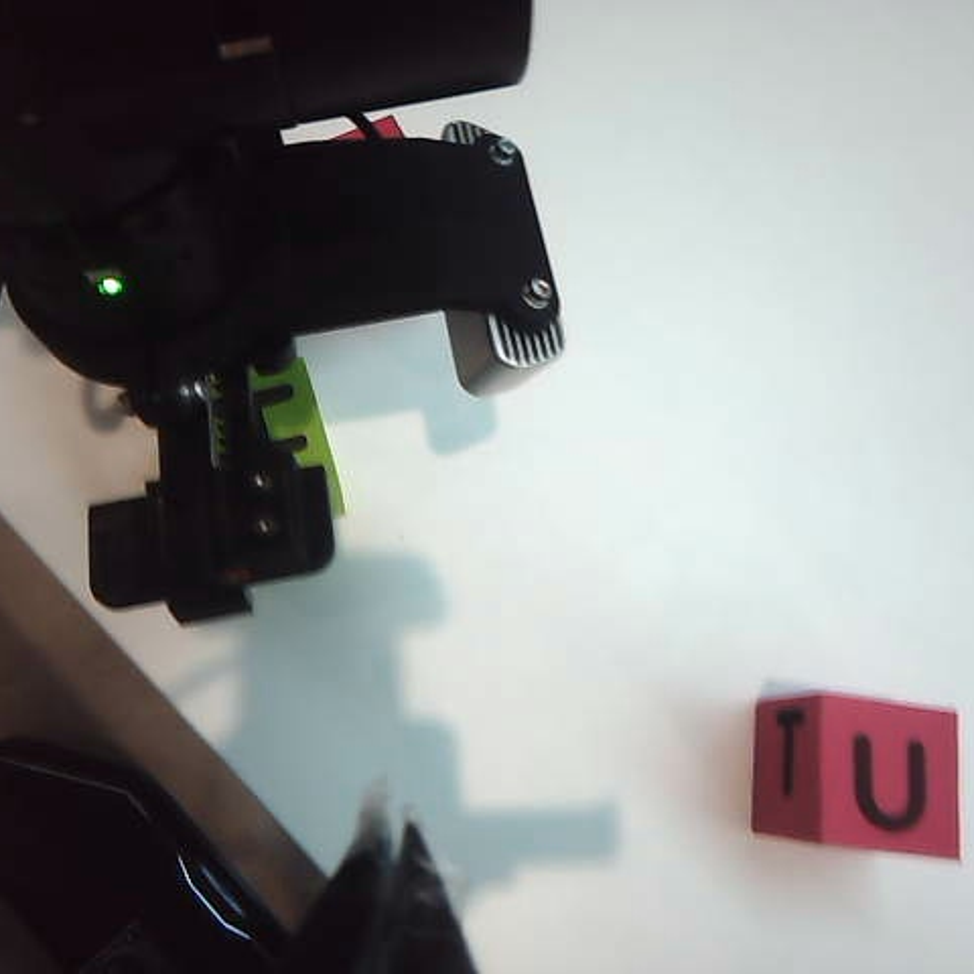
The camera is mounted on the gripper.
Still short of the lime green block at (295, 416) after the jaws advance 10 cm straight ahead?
Yes
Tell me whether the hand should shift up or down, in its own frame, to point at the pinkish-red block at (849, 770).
You'd move down.
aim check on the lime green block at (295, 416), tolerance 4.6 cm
No
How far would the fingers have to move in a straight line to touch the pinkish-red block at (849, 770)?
That's about 25.7 cm.
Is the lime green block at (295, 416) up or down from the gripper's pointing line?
Move the gripper down.
